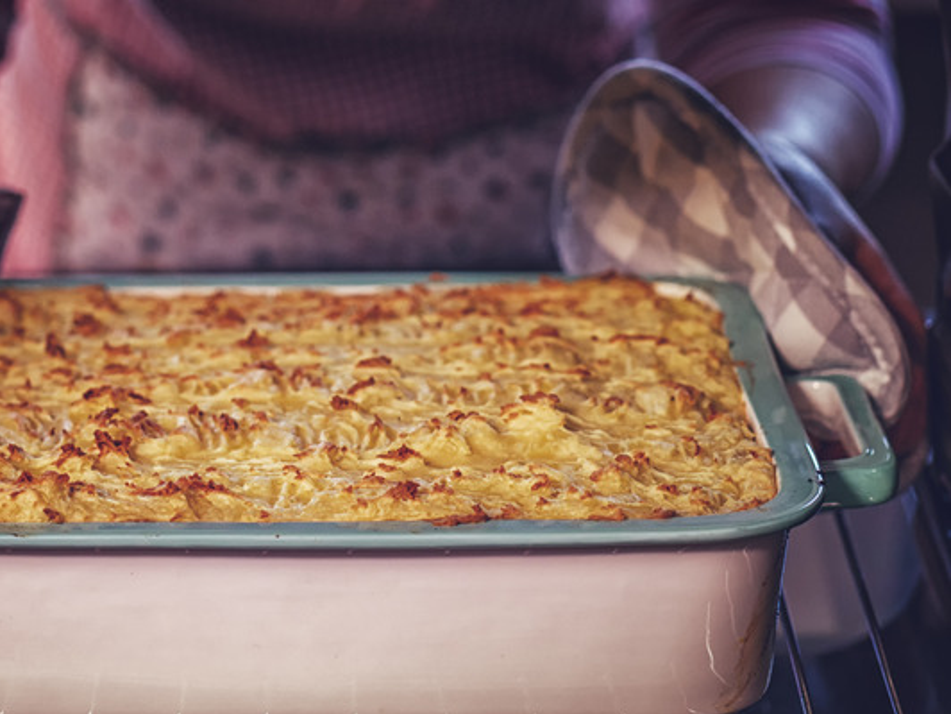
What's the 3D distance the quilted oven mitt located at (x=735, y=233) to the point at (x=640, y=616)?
8.7 inches.
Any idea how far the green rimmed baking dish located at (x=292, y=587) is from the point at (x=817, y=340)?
9.4 inches.
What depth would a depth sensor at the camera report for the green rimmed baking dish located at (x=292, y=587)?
23.1 inches.
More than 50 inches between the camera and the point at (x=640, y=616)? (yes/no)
No.
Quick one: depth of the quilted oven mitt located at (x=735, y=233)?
29.7 inches.
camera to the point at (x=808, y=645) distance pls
24.6 inches.
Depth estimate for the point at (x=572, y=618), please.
23.1 inches.
